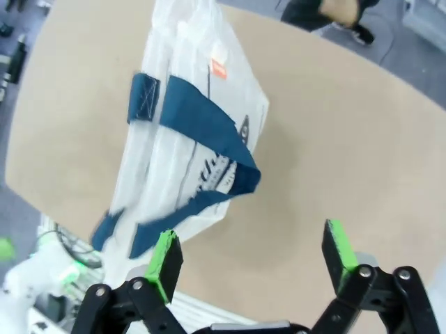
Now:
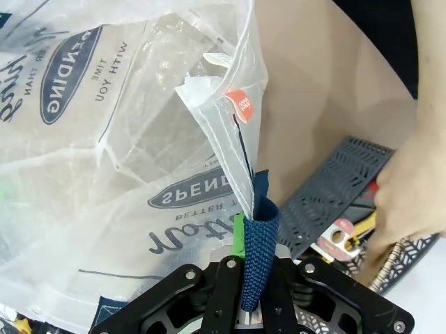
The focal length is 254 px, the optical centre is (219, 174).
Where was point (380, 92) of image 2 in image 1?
[380, 105]
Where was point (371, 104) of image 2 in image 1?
[376, 117]
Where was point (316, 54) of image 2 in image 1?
[322, 95]
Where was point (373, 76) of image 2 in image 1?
[370, 95]
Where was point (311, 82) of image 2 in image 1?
[325, 117]
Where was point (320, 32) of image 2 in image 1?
[320, 76]
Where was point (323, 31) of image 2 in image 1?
[321, 75]
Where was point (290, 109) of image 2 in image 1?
[316, 143]
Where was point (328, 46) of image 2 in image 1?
[329, 85]
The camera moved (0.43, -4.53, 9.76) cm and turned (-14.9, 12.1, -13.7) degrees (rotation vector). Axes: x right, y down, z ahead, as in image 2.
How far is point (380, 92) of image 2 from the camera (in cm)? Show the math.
In image 1: (380, 105)
Lens distortion: too large to triangulate
Depth ≈ 33.1 cm
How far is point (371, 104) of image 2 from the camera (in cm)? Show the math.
In image 1: (376, 117)
Lens distortion: too large to triangulate
Depth ≈ 33.7 cm
